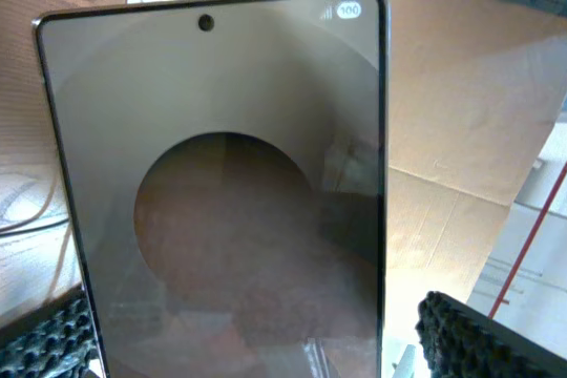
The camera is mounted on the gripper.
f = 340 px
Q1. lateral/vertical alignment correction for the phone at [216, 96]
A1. I'd say 0.9 cm to the left and 5.7 cm up.

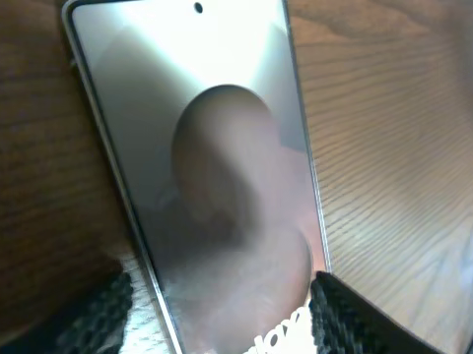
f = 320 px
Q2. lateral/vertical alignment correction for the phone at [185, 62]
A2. I'd say 0.9 cm to the left and 6.1 cm up.

